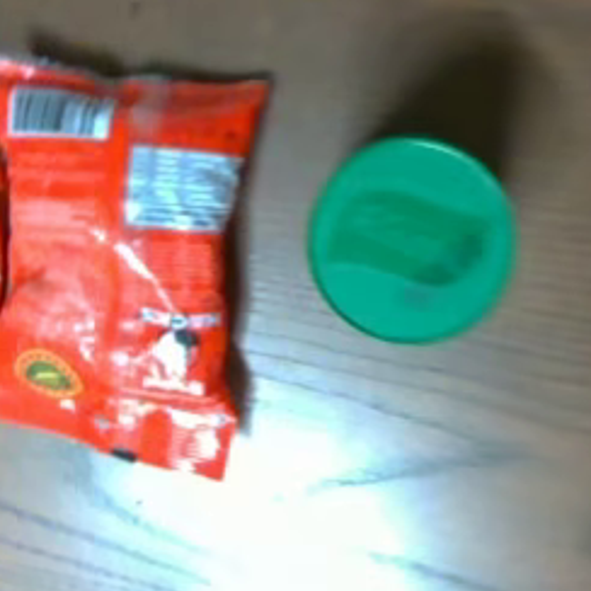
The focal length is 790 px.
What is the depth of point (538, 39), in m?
0.316
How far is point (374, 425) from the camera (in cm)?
33.7
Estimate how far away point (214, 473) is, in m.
0.323
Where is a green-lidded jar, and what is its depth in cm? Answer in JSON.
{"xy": [410, 245], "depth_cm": 24.4}
